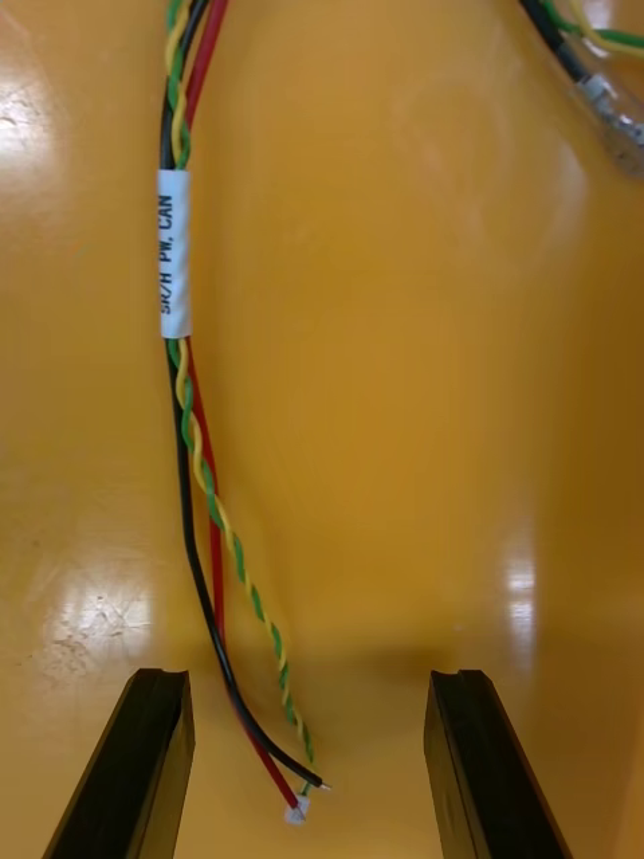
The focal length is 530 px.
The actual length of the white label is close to 24 mm.
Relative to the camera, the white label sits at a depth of 77 mm.
